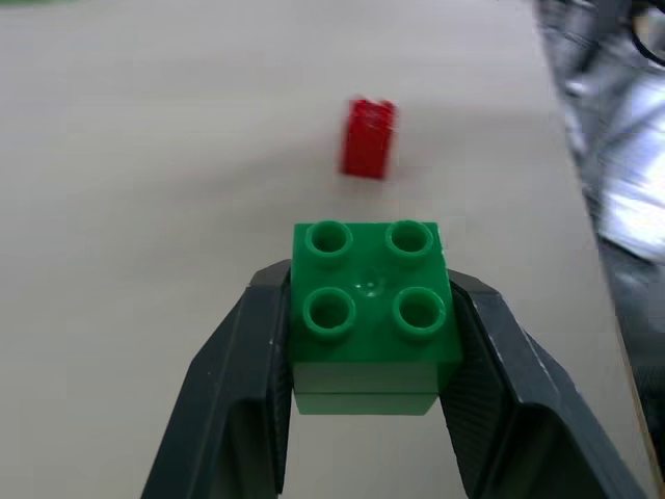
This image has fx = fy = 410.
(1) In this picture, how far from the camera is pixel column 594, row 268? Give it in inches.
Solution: That's 9.1 in.
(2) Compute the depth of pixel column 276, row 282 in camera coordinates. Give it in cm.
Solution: 8.1 cm or so.
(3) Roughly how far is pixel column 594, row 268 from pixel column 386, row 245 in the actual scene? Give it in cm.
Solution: Somewhere around 20.4 cm.
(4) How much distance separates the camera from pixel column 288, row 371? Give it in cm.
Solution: It's roughly 7.5 cm from the lens.
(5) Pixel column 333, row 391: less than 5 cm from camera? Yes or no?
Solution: no
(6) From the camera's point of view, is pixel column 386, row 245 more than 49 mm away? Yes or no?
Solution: yes
